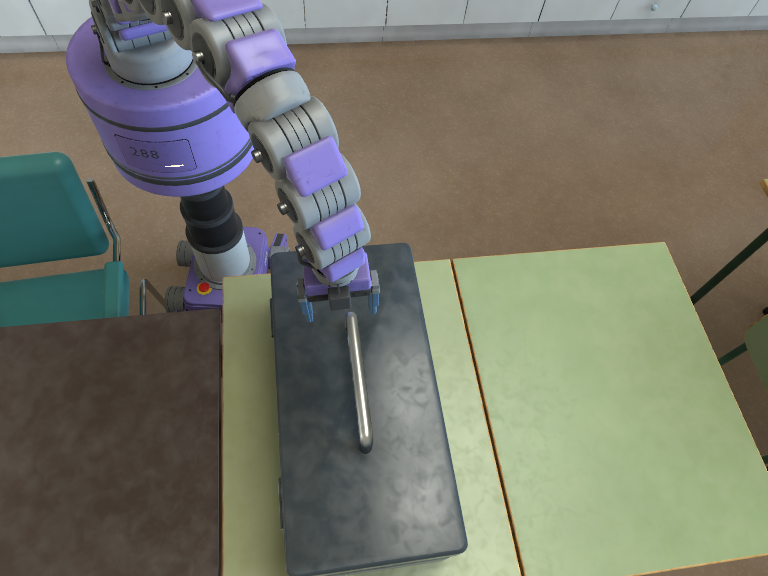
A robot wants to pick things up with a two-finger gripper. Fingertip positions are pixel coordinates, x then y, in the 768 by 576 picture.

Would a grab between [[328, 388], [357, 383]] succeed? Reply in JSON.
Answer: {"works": false, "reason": "finger_hits_object"}

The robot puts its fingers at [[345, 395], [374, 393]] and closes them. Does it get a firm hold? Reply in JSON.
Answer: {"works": true}

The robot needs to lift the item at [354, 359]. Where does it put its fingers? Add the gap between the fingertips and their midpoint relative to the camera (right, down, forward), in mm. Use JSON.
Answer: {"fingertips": [[346, 381], [370, 378]], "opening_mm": 44, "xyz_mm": [-47, 169, 1050]}

